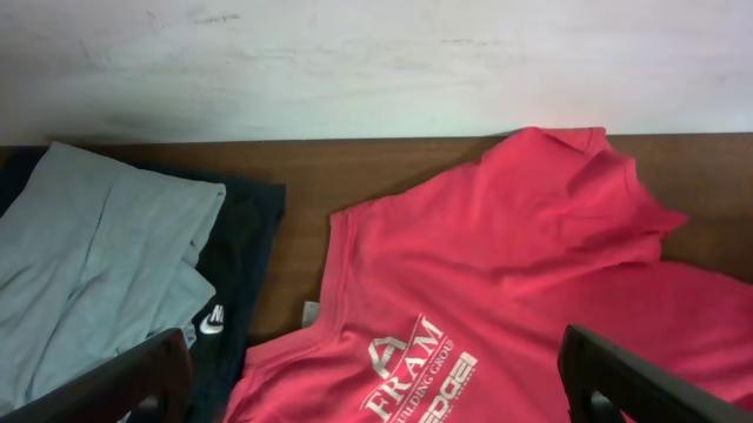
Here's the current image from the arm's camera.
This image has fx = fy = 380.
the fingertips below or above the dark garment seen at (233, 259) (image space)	below
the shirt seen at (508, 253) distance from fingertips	329 millimetres
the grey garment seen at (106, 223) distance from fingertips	300 millimetres
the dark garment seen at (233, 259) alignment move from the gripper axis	128 millimetres left, then 116 millimetres down
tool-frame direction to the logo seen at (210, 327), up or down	down
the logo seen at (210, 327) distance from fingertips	273 millimetres
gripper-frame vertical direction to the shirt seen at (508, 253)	down
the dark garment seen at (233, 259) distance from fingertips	277 millimetres
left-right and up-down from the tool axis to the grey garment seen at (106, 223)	216 millimetres left, then 69 millimetres down
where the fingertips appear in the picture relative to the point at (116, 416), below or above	above
